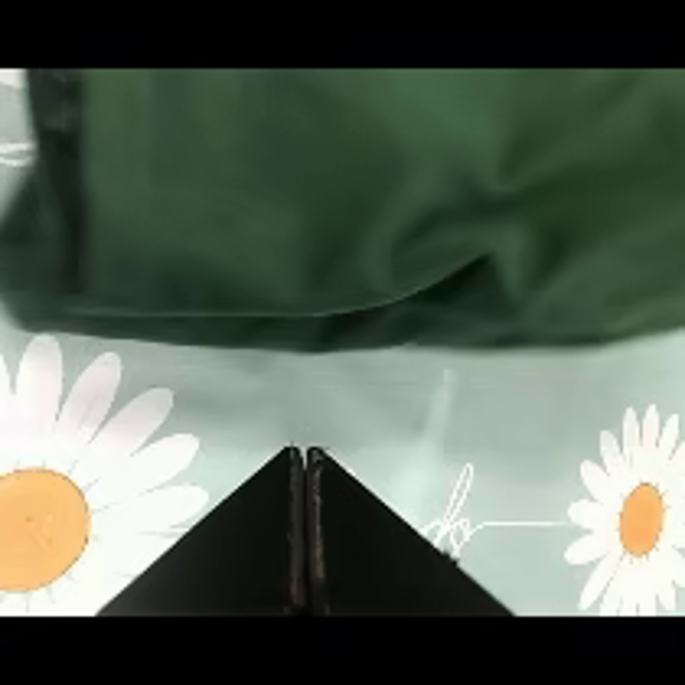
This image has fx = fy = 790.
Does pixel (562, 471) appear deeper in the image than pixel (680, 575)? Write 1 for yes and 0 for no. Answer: 0
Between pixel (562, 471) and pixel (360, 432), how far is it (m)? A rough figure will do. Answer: 0.12
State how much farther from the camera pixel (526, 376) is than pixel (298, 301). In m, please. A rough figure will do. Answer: 0.07
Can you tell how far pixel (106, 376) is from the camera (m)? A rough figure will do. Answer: 0.25
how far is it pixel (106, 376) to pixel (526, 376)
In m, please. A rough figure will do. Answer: 0.20
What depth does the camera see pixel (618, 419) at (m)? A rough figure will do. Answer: 0.40
